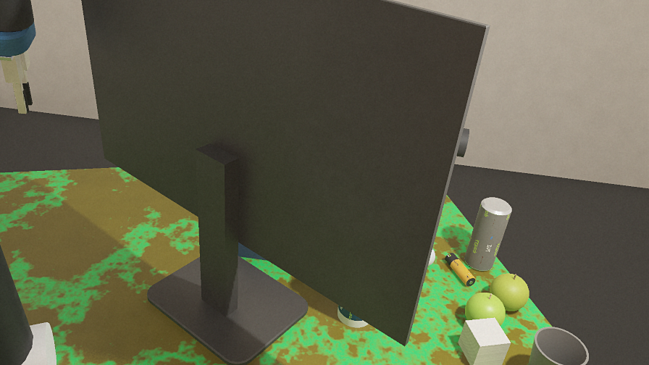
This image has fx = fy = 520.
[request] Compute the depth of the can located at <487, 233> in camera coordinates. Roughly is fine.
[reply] 918 mm
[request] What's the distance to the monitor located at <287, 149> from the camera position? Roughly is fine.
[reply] 615 mm
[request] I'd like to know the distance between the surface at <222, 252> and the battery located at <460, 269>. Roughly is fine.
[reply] 438 mm
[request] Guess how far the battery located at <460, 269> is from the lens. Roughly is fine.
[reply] 934 mm
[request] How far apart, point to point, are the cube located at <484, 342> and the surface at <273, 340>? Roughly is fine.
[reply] 307 mm
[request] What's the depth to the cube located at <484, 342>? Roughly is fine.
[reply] 754 mm
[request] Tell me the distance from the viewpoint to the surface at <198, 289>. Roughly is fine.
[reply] 845 mm
